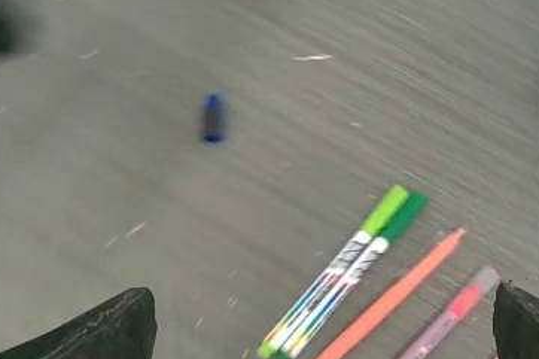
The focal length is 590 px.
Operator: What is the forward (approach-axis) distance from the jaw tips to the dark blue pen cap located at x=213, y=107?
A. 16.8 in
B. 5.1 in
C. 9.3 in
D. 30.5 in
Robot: C.
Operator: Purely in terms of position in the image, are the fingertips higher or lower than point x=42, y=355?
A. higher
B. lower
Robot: A.
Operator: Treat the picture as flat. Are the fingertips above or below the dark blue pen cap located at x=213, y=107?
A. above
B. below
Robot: B.
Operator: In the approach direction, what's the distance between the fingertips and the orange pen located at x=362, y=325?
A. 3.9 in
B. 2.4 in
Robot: A.
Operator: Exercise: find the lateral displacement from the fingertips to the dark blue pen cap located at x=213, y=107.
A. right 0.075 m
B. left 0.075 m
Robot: B.
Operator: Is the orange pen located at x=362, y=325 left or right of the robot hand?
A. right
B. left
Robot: A.
